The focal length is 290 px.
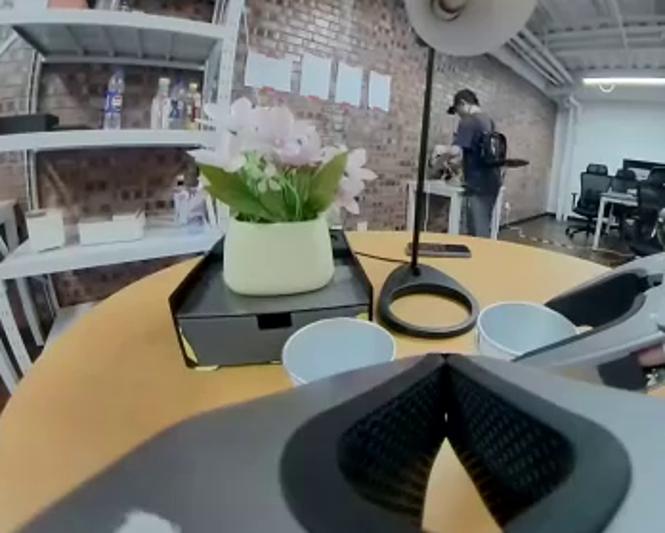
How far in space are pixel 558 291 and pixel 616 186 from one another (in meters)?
4.581

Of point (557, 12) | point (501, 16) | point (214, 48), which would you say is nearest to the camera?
point (501, 16)

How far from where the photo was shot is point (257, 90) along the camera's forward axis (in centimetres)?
160.4

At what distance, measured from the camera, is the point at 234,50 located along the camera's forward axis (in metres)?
0.971

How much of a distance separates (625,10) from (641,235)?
2517 mm

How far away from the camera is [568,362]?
0.108 metres

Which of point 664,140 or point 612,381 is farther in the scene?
point 664,140

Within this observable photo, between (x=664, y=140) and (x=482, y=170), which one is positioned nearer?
(x=482, y=170)

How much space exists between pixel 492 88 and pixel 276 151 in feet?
11.798

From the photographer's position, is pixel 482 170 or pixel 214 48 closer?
pixel 214 48

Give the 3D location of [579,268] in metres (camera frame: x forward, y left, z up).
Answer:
(0.489, -0.541, -0.027)

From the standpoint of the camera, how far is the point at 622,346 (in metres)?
0.084

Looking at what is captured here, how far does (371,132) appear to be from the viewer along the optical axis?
2.075 m

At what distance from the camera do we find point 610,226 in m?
2.970

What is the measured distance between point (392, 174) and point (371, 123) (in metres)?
0.478

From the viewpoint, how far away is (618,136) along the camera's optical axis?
273.2 centimetres

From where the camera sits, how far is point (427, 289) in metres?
0.443

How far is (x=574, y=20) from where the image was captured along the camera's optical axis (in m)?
1.713

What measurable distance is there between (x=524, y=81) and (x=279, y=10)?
350.0 centimetres

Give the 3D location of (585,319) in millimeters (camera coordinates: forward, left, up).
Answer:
(164, -185, -51)

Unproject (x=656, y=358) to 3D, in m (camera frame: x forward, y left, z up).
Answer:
(0.073, -0.132, -0.050)

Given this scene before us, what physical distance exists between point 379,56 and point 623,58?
149.48 inches

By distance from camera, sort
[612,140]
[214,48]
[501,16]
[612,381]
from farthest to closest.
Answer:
[612,140], [214,48], [501,16], [612,381]
